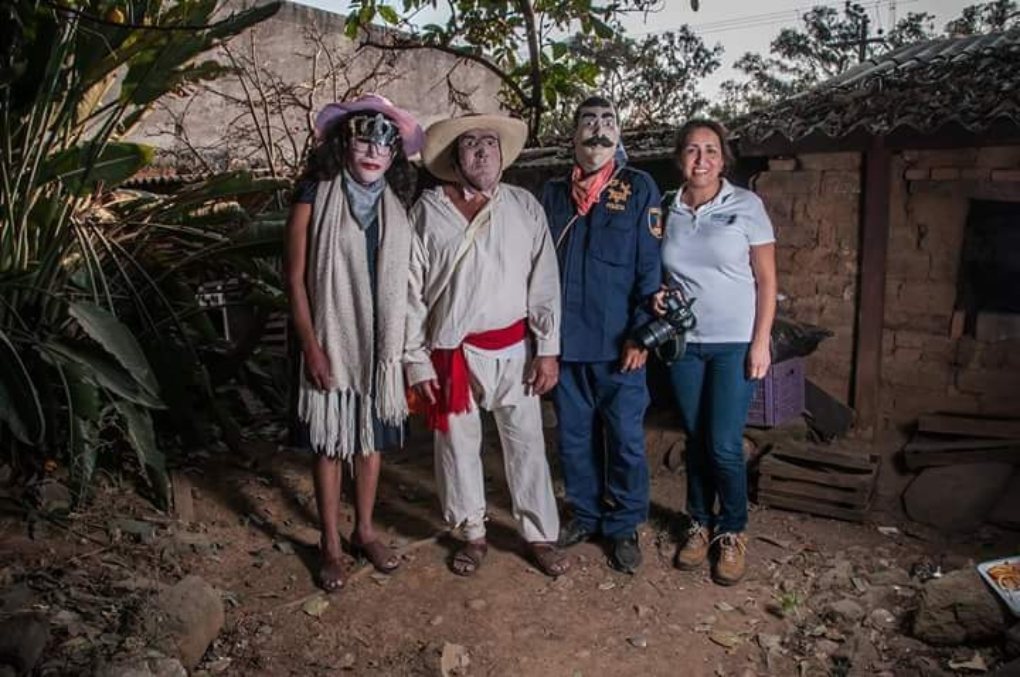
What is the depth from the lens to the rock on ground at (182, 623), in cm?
299.6
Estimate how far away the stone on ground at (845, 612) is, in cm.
338.5
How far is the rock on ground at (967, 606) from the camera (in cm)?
314.3
